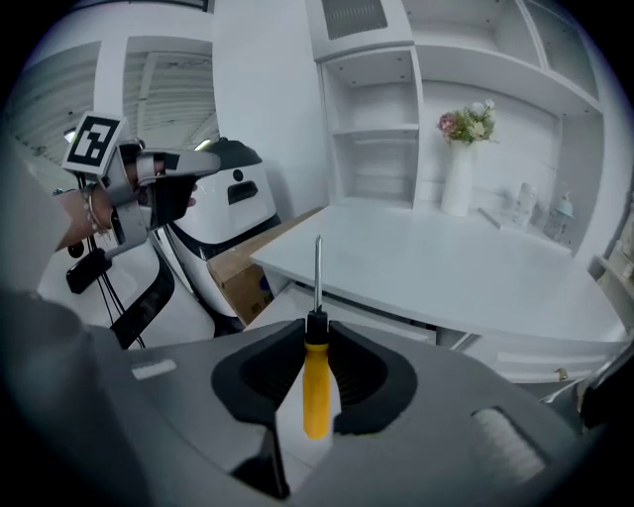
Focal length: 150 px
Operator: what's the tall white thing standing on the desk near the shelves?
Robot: it's a white vase with flowers in it.
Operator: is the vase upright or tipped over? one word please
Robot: upright
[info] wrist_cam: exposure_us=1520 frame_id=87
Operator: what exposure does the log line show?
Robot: the log line shows an exposure of 1520 microseconds.
Operator: How much distance separates the camera from the drawer @ (279,303)?
Robot: About 32.9 centimetres.
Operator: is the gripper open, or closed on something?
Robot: closed on something
